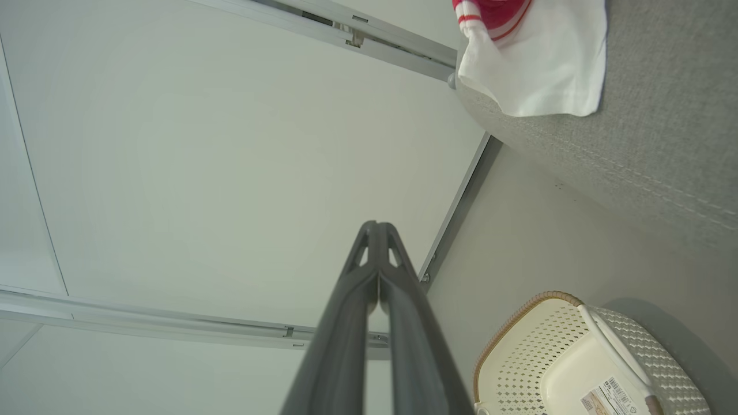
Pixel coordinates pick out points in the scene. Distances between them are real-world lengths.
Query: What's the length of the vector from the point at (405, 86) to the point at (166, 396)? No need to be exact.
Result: 109 centimetres
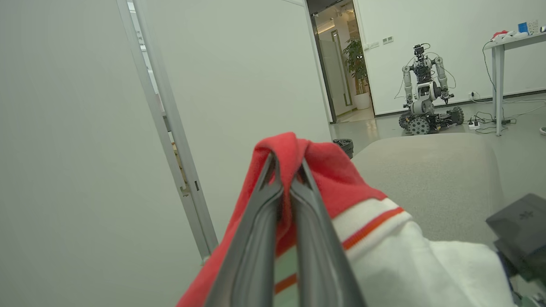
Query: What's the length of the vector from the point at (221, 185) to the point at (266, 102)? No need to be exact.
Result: 44 centimetres
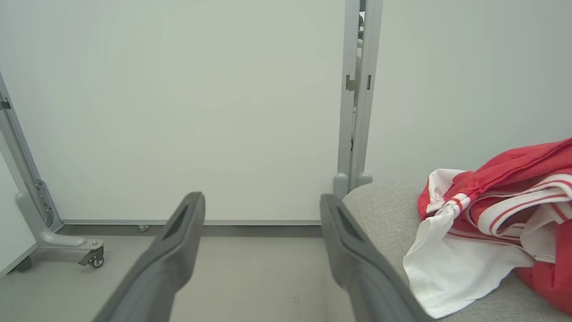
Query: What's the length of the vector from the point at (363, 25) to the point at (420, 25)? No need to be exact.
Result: 13 centimetres
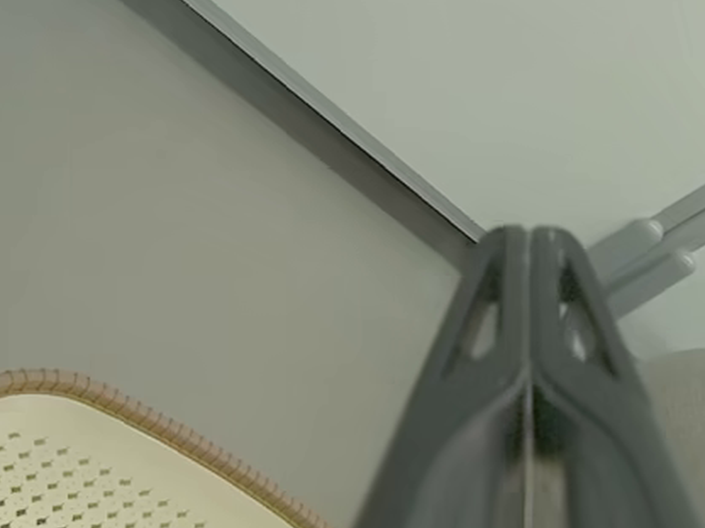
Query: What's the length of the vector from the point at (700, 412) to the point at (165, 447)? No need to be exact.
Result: 40 centimetres
